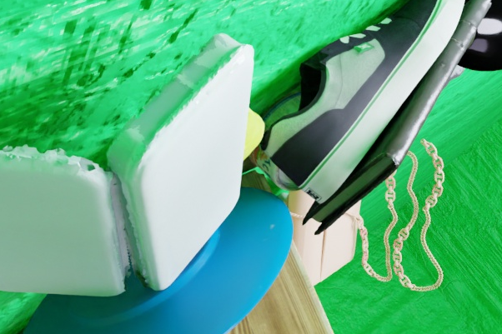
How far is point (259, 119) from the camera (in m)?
0.772
